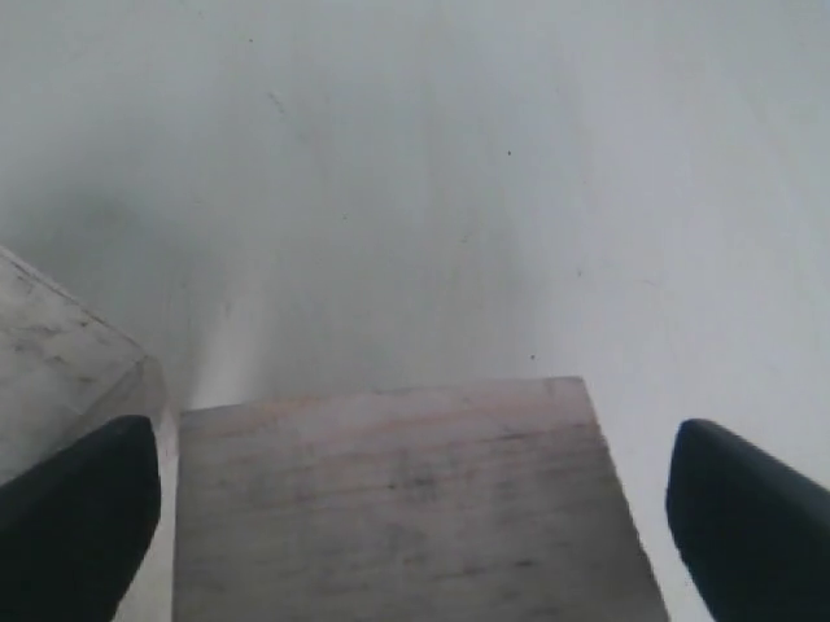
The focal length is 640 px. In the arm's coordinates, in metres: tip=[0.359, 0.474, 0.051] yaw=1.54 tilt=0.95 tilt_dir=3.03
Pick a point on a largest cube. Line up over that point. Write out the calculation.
Largest cube: at (396, 493)
Going straight down, the gripper lands at: (410, 455)
Error right in the image ~ -0.003 m
Error up in the image ~ -0.008 m
Image right, in the arm's axes = (cos(yaw), sin(yaw)) = (cos(1.54), sin(1.54)) = (0.031, 1.000)
Image up, in the arm's axes = (-sin(yaw), cos(yaw)) = (-1.000, 0.031)
Move = error right * image right + error up * image up = -0.003 * (0.031, 1.000) + (-0.008) * (-1.000, 0.031) = (0.008, -0.003) m
Target = tip + move = (0.359, 0.474) + (0.008, -0.003) = (0.367, 0.471) m
Distance to move = sqrt(0.008**2 + (-0.003)**2) = 0.009 m
Lined up already (within 0.02 m)? 0.009 < 0.02, so yes
